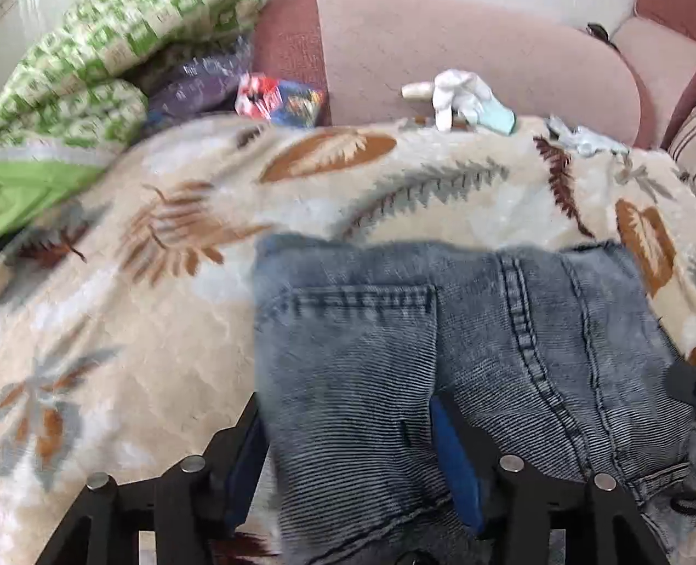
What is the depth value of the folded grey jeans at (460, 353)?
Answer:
13.1 cm
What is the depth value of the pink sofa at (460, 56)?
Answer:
38.6 cm
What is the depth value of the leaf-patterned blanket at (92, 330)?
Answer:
19.0 cm
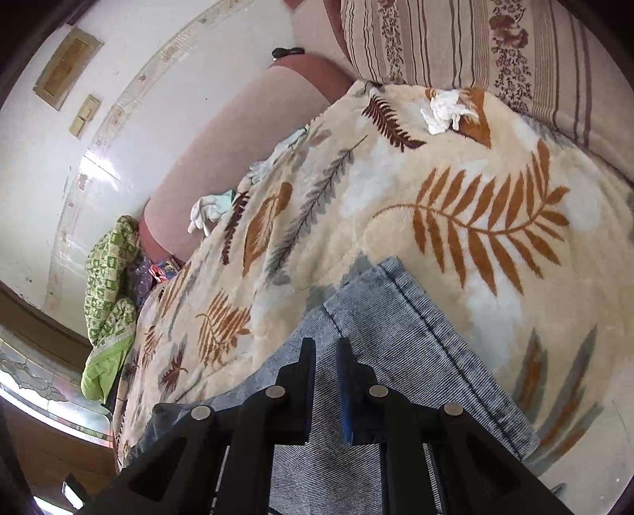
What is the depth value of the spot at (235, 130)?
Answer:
52.8 cm
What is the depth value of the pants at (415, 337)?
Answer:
14.0 cm
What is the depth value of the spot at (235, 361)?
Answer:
27.1 cm
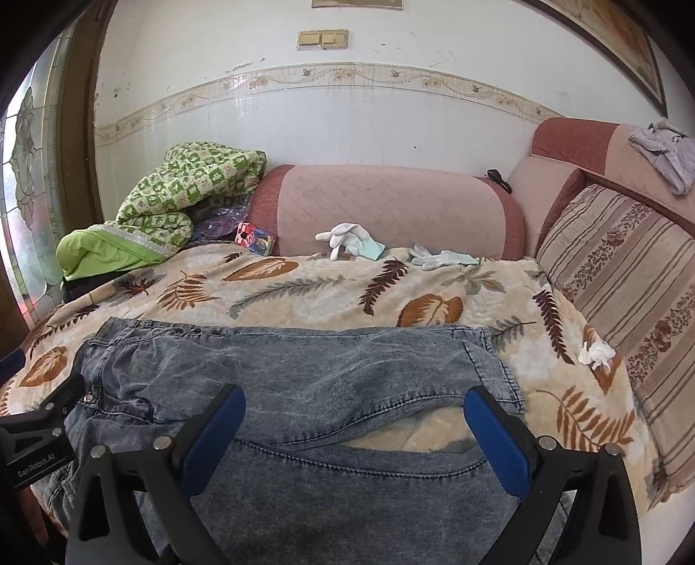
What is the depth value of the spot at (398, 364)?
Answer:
26.8 cm
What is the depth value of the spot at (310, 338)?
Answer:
37.7 cm
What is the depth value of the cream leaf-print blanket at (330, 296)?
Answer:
47.7 cm
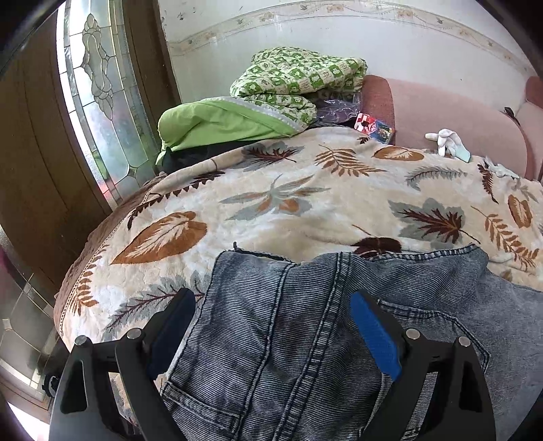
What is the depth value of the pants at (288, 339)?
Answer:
12.5 cm
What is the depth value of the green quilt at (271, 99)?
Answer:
47.9 cm
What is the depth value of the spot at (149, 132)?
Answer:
76.1 cm
